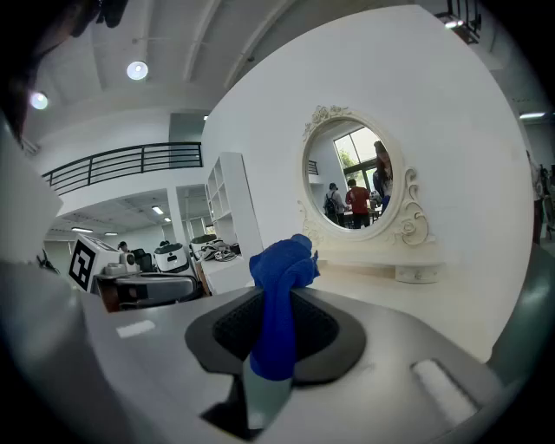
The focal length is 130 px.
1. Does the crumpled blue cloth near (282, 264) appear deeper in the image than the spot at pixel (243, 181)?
no
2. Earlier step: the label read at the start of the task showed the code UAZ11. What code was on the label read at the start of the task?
UAZ11
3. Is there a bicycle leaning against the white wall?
No, there is no bicycle leaning against the white wall.
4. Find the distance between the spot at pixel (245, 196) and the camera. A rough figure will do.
1351 mm
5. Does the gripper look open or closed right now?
It looks closed around something blue and crumpled.
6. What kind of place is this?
It is a large, bright indoor space with white walls, a high ceiling and an upper level with a black railing.
